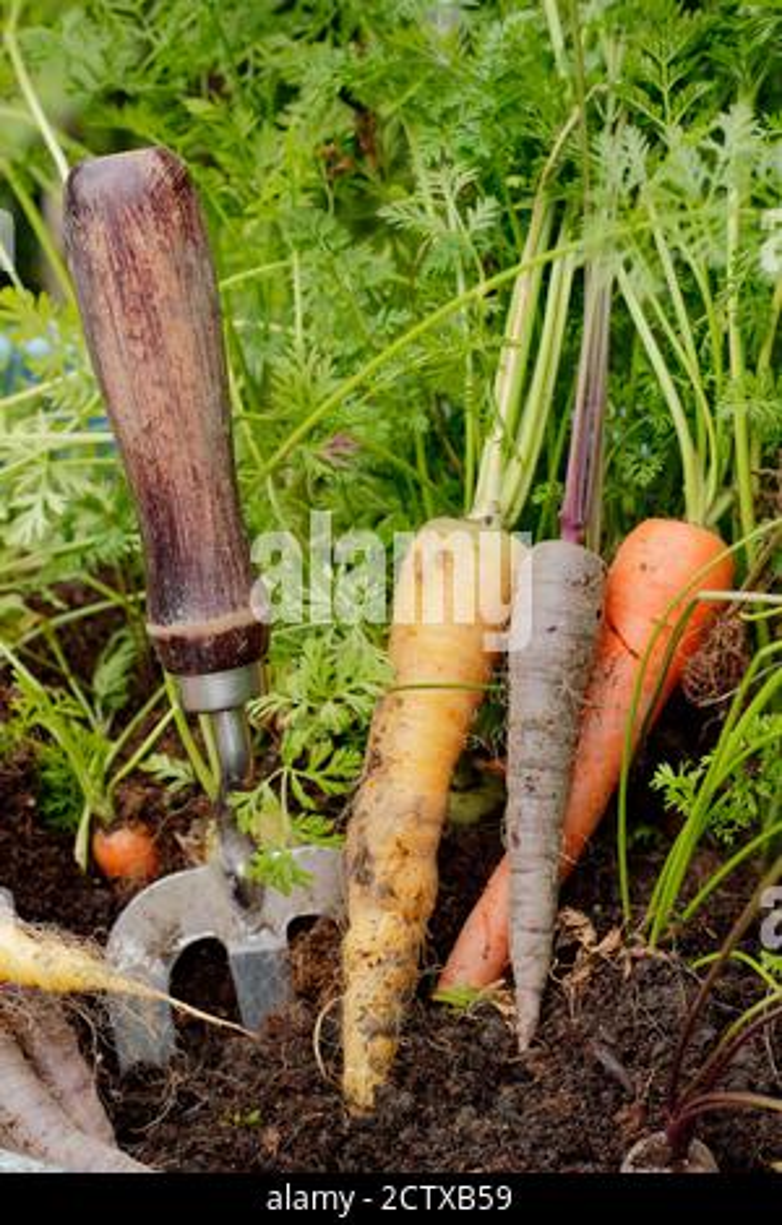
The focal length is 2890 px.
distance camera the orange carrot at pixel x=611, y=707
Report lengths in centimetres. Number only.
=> 73.4
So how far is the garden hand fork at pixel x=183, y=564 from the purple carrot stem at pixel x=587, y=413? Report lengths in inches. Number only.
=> 4.5
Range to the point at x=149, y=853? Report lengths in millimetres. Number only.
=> 778
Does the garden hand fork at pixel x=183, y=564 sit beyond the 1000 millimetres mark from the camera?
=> no
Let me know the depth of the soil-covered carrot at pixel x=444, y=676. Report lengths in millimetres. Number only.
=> 727
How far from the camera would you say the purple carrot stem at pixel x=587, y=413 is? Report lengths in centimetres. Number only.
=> 71.9
